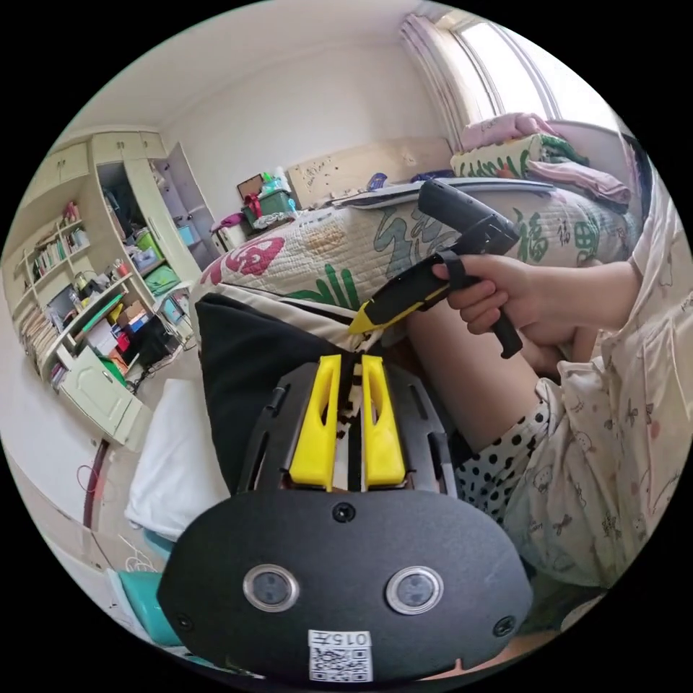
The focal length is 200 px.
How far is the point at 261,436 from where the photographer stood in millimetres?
72

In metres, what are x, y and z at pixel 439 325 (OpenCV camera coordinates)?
(0.170, -0.053, 0.369)

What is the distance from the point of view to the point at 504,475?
24.9 cm

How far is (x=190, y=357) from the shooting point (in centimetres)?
137.7

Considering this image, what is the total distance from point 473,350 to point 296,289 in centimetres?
33.4

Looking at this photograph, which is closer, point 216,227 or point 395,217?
point 395,217

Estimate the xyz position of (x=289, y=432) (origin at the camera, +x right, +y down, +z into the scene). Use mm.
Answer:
(-24, 31, 73)

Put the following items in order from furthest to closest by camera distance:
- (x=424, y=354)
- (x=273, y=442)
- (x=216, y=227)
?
(x=216, y=227)
(x=424, y=354)
(x=273, y=442)

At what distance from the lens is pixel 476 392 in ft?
1.014

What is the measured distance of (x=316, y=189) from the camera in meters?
1.951

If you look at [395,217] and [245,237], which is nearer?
[395,217]

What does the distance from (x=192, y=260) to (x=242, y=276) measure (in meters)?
2.604

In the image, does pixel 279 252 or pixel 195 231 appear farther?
pixel 195 231

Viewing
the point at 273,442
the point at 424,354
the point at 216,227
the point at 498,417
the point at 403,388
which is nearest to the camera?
the point at 273,442

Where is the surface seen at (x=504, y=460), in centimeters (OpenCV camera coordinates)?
(25.6, 17.8, 25.4)

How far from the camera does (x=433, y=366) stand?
384mm

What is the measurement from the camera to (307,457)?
0.216 ft

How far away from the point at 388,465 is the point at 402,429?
16 millimetres

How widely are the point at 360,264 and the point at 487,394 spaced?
31.2 centimetres

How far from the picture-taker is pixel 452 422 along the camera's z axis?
361 mm

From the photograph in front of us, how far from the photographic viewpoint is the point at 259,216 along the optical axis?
1819 mm

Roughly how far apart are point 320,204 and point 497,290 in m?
2.237

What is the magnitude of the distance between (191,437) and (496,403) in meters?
0.466
